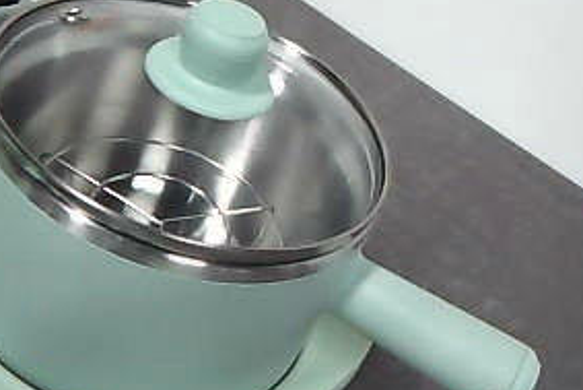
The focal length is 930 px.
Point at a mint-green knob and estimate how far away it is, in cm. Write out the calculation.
Pixel: (209, 69)
Edge pixels: (182, 106), (265, 23)
Size in the image = sqrt((265 - 182)**2 + (106 - 23)**2) = 117 px
Actual size ~ 4.2 cm
Depth = focal length * actual size / size in the image = 930 * 4.2 / 117 = 33.4 cm
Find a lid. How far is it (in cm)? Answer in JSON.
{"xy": [176, 126], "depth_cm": 39.4}
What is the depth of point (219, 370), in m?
0.339
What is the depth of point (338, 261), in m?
0.331
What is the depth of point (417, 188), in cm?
63.7
